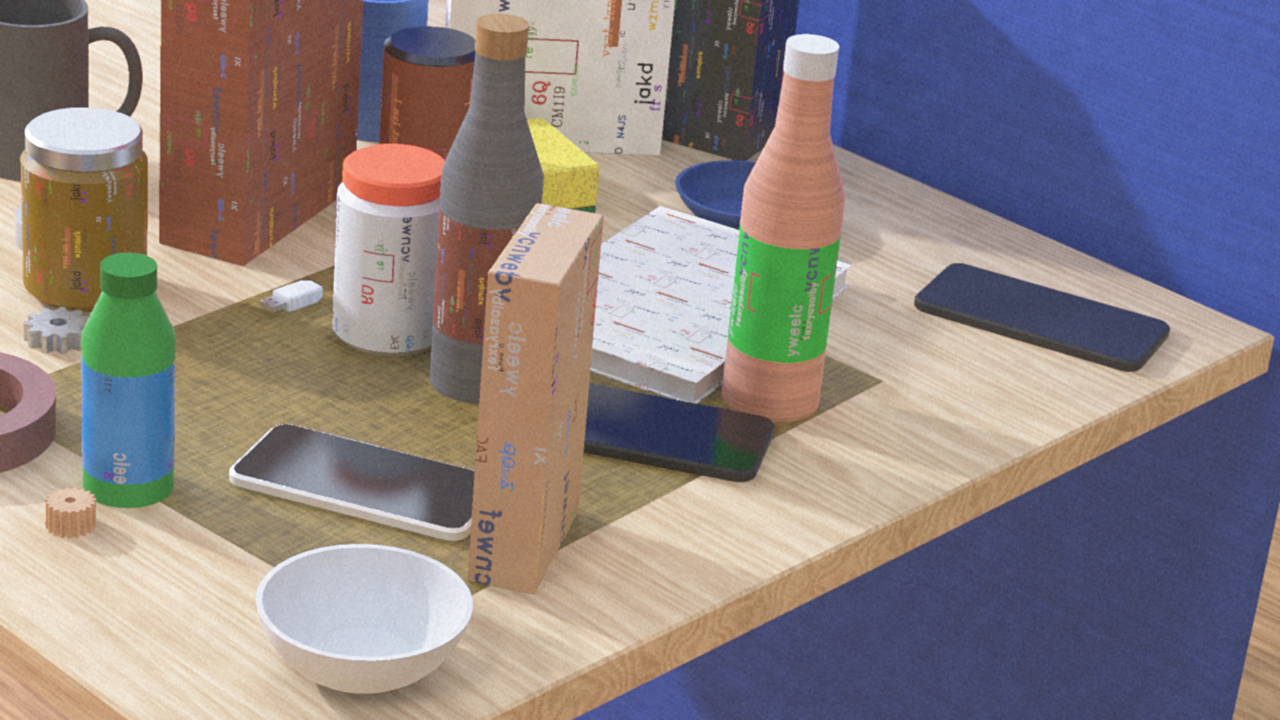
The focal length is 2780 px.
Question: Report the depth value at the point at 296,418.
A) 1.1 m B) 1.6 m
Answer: B) 1.6 m

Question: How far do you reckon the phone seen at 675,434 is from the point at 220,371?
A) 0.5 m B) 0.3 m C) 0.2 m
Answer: B) 0.3 m

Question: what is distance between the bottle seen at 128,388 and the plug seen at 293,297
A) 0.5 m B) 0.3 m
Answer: B) 0.3 m

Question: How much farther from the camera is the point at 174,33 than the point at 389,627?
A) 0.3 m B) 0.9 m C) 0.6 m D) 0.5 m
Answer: A) 0.3 m

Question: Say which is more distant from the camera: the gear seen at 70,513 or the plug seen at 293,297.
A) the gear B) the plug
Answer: B) the plug

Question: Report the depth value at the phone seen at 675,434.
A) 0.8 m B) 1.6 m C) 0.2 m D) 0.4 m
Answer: B) 1.6 m

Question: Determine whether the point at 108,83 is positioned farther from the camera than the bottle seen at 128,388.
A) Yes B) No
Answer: A) Yes

